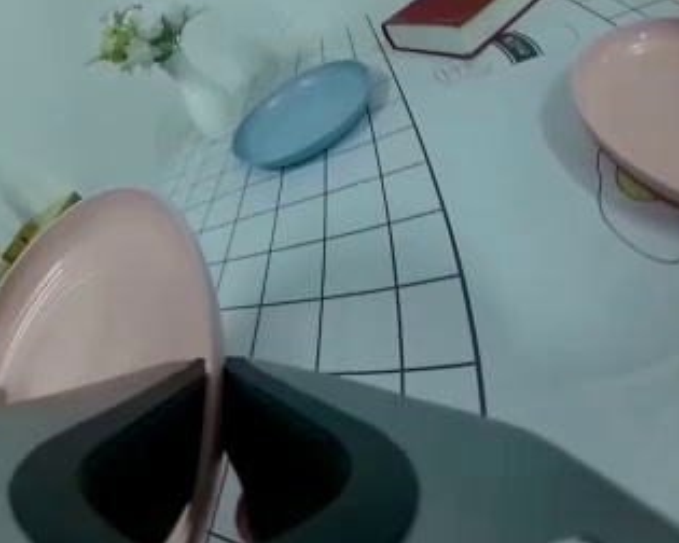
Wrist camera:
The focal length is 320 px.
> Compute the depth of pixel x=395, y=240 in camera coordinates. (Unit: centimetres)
30 cm.
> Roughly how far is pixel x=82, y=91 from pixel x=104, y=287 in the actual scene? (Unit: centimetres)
107 cm.
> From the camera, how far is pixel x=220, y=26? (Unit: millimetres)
633 mm.
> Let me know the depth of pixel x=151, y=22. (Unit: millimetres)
331 mm.
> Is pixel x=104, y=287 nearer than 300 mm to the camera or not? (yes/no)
Yes.
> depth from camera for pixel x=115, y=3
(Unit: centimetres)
52 cm.
